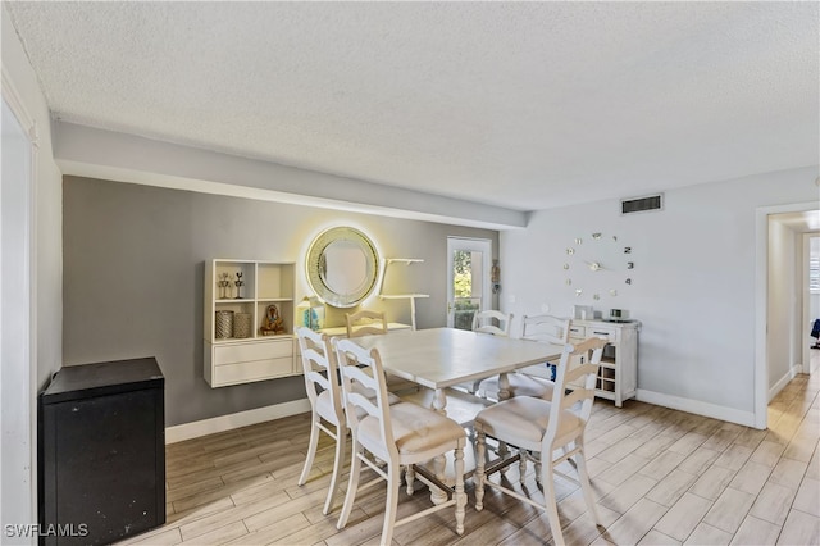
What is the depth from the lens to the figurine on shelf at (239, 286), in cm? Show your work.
Edge pixels: (238, 271), (239, 299)
Actual span parallel to the image plane ≈ 25.8 cm
Span in the image = √((239 − 238)² + (299 − 271)²) = 28 px
Focal length ≈ 380 px
Distance = focal length × actual span ÷ span in the image = 380 × 25.8 ÷ 28 = 350.1 cm
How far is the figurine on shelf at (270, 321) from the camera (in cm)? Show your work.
Edge pixels: (272, 304), (272, 335)
Actual span parallel to the image plane ≈ 29.5 cm
Span in the image = 335 − 304 = 31 px
Distance = focal length × actual span ÷ span in the image = 380 × 29.5 ÷ 31 = 361.6 cm
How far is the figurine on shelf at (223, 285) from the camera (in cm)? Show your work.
Edge pixels: (223, 272), (224, 299)
Actual span parallel to the image plane ≈ 24.5 cm
Span in the image = √((224 − 223)² + (299 − 272)²) = 27 px
Distance = focal length × actual span ÷ span in the image = 380 × 24.5 ÷ 27 = 344.8 cm
